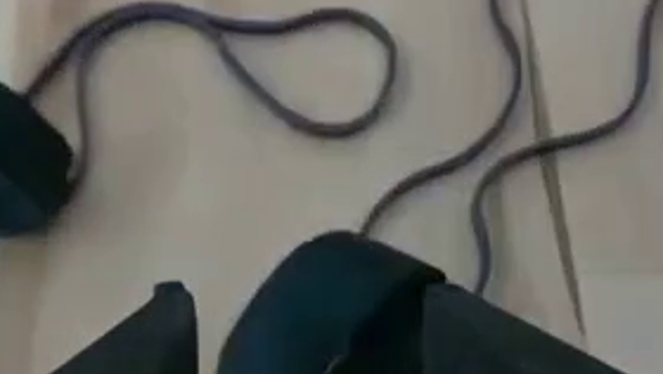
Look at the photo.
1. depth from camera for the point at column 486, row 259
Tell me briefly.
Depth: 17.2 centimetres.
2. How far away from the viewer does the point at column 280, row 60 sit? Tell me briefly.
Maybe 19.9 centimetres.
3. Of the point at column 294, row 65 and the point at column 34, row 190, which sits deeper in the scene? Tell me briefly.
The point at column 294, row 65 is further away.
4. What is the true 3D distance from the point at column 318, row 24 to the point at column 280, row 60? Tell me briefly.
Estimated: 1.5 centimetres.
